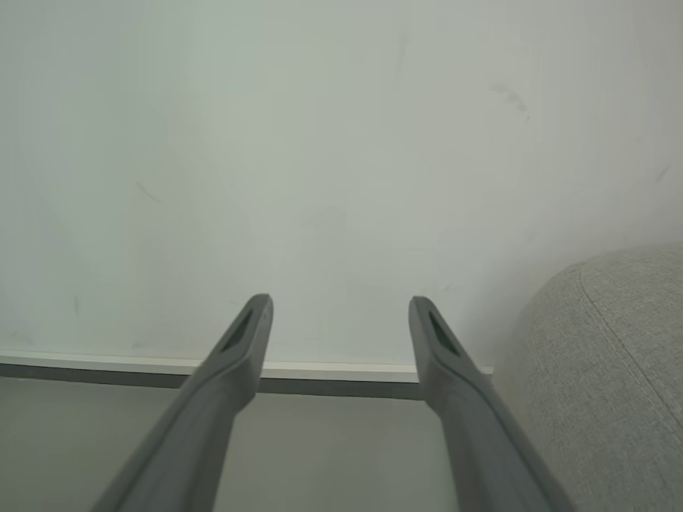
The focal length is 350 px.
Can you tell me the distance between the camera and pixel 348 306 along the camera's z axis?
1.577ft

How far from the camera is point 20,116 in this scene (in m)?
0.42

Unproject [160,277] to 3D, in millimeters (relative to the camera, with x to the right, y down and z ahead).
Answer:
(-265, 32, 504)

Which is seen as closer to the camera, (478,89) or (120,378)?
(478,89)

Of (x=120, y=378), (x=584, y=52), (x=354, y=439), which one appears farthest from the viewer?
(x=120, y=378)

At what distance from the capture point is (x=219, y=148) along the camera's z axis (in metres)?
0.40

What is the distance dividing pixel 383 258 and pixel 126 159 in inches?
13.13

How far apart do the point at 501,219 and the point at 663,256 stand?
16.9 cm

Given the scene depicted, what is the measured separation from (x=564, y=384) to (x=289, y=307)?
36.0 cm

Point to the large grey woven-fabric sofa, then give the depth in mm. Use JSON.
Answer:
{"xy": [659, 355], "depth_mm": 171}

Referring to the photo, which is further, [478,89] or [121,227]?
[121,227]

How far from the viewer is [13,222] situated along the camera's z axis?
0.49 metres

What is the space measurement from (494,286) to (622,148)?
0.19m

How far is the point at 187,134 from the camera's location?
398mm

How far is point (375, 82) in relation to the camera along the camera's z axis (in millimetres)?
347

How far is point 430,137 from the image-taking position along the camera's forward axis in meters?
0.36

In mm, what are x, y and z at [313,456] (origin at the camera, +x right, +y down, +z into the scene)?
(-42, 290, 476)

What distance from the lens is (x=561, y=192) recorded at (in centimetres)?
36.7

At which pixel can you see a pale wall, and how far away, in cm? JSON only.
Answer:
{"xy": [318, 141], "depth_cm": 38.2}
